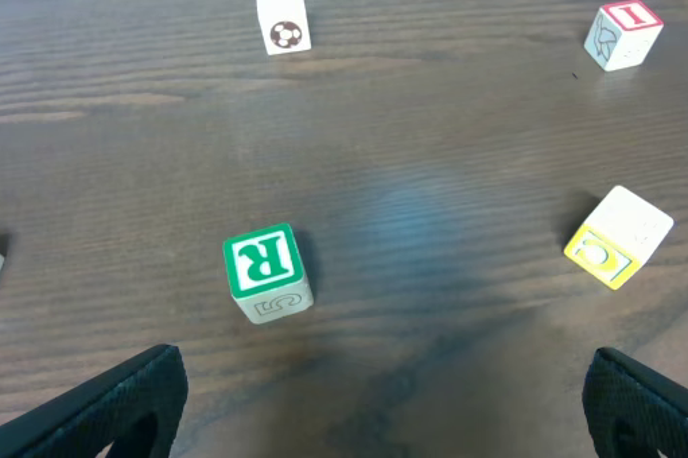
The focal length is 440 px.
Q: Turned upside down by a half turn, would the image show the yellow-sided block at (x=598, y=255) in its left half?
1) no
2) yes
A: 2
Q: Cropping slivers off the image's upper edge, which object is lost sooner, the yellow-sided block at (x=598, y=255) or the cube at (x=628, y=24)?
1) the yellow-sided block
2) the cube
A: 2
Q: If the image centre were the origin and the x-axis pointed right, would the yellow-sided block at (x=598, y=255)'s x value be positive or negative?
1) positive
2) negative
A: 1
